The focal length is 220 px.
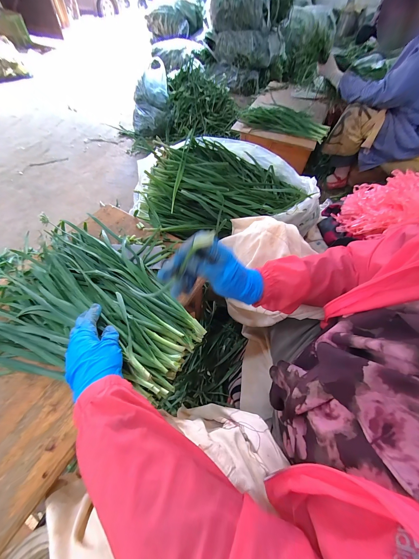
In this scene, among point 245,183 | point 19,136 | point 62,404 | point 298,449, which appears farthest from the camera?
point 19,136

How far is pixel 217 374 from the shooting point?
26.35 inches

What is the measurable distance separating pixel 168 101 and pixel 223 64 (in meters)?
1.005

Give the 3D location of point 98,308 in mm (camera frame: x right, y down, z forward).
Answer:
(-190, 50, 367)

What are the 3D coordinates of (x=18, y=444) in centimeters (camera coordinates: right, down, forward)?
(-29.1, 25.1, 32.9)

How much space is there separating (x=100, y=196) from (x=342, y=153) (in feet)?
4.825

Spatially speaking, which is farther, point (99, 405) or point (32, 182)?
point (32, 182)

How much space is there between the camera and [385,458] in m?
0.167

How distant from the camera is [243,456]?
30.0 centimetres

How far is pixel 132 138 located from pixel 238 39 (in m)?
1.272

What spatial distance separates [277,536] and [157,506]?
4.18 inches

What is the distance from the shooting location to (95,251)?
0.487 metres

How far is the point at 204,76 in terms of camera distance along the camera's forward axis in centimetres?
144.5

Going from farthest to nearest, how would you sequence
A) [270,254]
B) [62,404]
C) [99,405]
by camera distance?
[270,254], [62,404], [99,405]

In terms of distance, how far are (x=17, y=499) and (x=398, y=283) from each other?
0.567 m

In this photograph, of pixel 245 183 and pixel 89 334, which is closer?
pixel 89 334

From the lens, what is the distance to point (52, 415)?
352 mm

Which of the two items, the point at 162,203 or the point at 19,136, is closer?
the point at 162,203

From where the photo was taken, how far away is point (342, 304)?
29.3cm

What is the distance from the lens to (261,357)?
22.00 inches

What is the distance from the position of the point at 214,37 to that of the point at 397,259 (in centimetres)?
262.9

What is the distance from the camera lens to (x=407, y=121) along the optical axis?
107.7cm

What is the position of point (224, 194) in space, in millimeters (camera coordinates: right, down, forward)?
(43, -252, 636)
